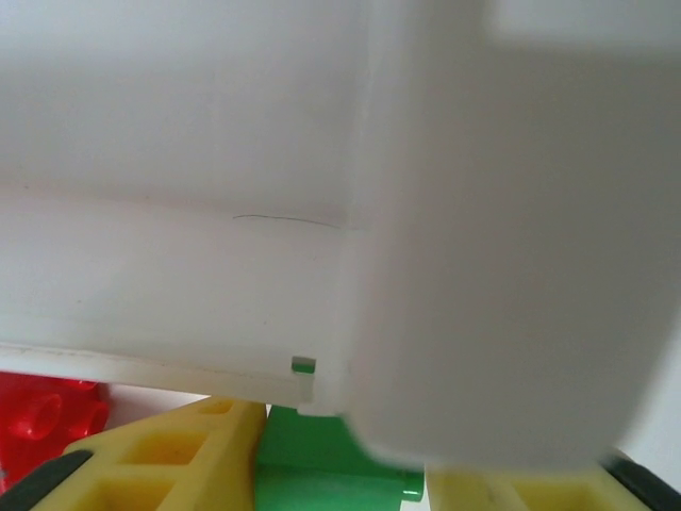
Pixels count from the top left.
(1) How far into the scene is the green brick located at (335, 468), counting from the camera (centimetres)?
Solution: 8.1 centimetres
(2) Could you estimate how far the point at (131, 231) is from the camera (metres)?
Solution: 0.097 metres
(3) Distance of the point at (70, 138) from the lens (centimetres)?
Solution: 9.0 centimetres
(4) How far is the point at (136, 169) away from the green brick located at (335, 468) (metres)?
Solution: 0.075 metres
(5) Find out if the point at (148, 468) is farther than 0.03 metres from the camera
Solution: Yes
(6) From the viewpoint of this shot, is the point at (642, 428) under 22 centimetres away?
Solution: Yes
